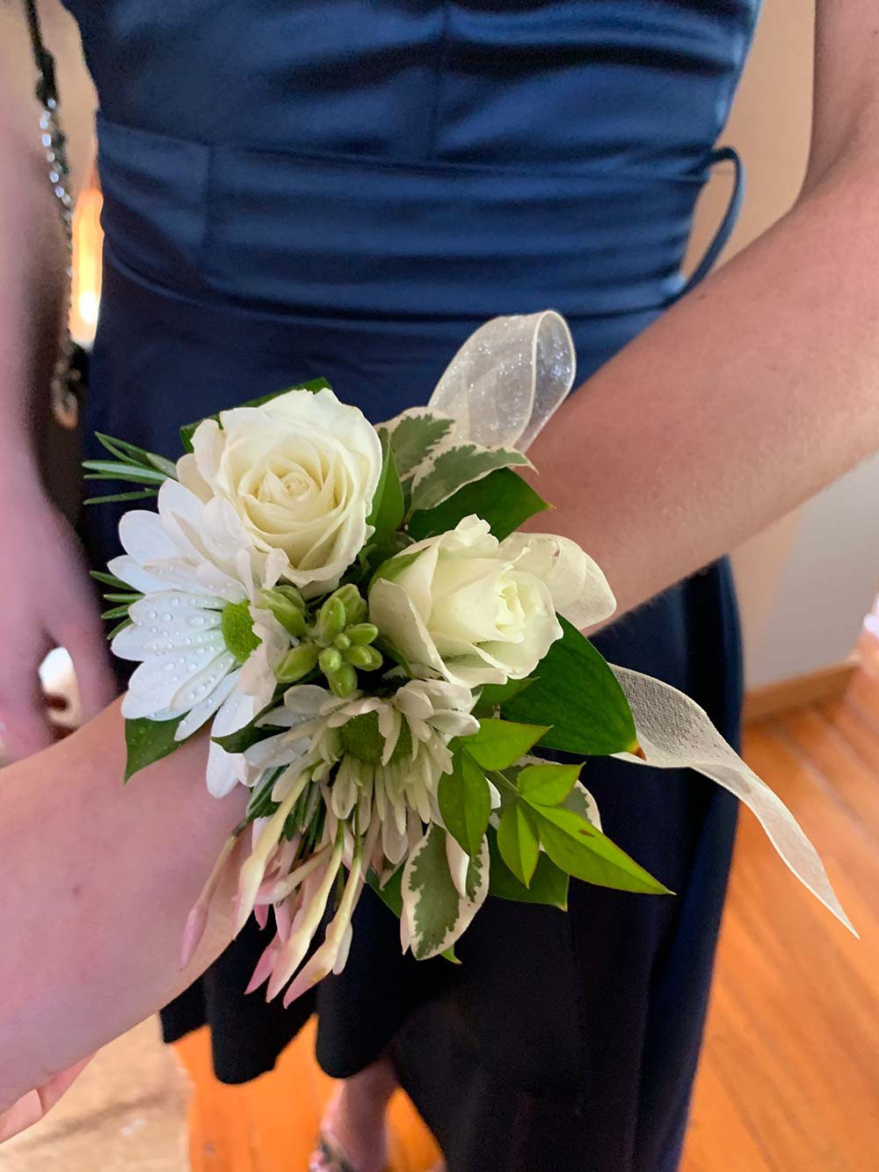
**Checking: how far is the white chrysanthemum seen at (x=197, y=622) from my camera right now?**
24.7 centimetres

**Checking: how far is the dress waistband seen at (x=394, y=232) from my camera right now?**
38.0 centimetres

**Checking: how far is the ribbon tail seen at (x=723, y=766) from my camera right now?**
26.5 centimetres

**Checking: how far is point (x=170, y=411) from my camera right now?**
42.0 centimetres

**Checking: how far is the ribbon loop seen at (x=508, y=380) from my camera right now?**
27.2 centimetres

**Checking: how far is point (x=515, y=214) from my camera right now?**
38.0 centimetres

